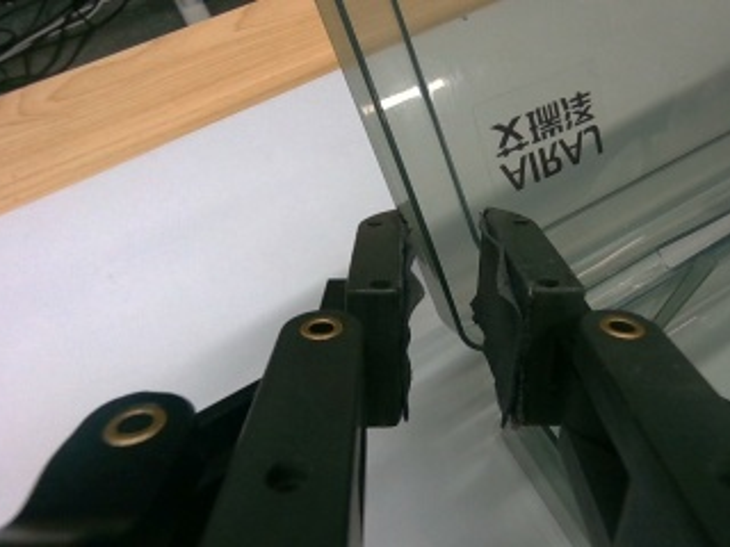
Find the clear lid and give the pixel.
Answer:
[655, 126]

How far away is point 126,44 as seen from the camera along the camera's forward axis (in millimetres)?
1366

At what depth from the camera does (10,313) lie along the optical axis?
16.1cm

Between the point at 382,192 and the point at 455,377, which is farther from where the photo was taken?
the point at 382,192

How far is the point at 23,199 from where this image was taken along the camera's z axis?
21.2cm

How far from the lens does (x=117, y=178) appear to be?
18.5 cm

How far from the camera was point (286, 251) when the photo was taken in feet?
0.524

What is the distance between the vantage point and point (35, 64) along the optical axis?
1.352m

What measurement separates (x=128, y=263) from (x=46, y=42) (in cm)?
157.9

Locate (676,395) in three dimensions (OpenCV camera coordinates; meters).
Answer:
(0.039, 0.015, 0.058)

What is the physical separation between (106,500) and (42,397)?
0.112 meters

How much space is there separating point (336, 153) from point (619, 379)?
136 mm

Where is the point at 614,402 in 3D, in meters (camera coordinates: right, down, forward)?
(0.032, 0.017, 0.061)

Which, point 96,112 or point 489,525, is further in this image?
point 96,112

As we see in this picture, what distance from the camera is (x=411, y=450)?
0.408 ft

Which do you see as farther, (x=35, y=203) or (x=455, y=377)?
(x=35, y=203)

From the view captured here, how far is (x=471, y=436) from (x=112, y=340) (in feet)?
0.349

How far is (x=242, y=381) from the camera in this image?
0.140m
